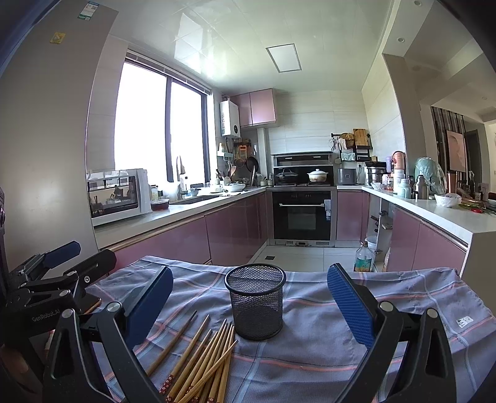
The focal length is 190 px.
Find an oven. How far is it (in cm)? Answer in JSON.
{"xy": [303, 214], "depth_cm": 236.0}
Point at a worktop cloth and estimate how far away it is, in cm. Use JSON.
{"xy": [309, 361], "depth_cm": 18.9}
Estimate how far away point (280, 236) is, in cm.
254.0
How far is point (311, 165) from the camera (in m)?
2.535
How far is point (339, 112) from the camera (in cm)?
234.6
